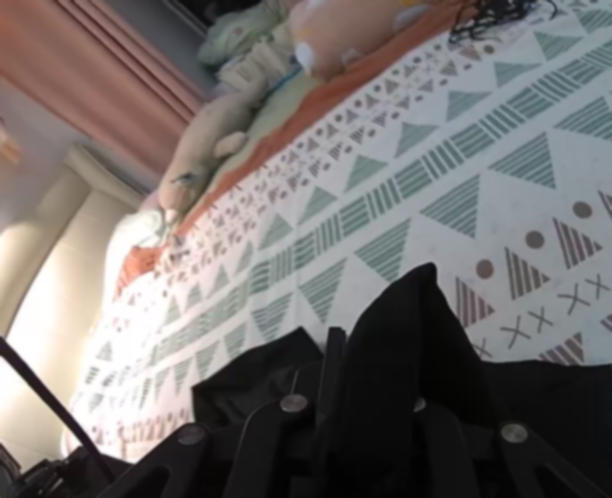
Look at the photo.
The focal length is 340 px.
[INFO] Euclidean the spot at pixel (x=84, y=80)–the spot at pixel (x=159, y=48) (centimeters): 43.8
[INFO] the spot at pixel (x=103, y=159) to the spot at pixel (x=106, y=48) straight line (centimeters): 58.0
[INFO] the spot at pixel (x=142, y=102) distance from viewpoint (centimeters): 133.8
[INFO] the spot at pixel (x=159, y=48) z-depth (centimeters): 112.6
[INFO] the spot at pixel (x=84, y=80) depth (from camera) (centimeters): 119.0
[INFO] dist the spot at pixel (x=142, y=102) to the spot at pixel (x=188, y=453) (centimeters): 163.8
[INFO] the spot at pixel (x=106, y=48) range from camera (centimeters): 109.7
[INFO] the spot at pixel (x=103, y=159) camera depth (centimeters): 148.8
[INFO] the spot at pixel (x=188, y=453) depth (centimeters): 6.5
